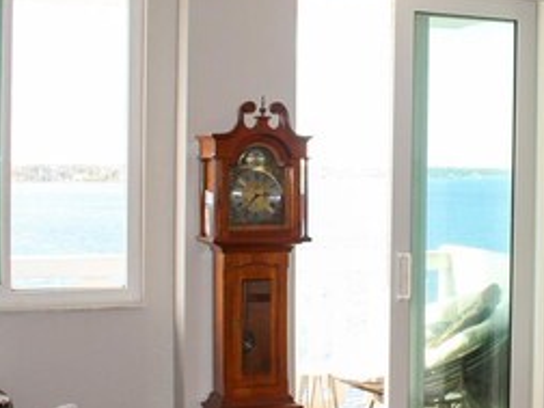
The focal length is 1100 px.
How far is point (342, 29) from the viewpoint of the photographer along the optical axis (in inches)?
240

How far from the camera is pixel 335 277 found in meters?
6.14

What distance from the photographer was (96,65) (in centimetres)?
486

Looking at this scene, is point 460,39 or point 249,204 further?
point 460,39

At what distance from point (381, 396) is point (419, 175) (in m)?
1.30

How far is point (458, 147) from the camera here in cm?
533

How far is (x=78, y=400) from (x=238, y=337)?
2.59 feet

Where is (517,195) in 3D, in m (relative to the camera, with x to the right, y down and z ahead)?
(1.23, -0.04, 5.42)

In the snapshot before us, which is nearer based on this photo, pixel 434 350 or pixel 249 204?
pixel 249 204

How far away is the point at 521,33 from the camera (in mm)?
5373

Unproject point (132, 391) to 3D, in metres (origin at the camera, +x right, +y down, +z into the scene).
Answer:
(-0.59, 0.81, 4.89)

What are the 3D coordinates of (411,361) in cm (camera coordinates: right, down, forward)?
(67, 76, 528)

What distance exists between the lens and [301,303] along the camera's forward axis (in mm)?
6108

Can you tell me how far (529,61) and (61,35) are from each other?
7.37 ft

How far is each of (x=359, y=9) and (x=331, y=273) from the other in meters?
1.49

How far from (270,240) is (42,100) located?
1.16 meters

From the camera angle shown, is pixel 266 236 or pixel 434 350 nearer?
pixel 266 236

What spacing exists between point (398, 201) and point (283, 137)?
93cm

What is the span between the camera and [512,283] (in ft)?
17.9

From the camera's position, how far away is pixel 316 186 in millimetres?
6077

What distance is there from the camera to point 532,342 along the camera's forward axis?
547 centimetres
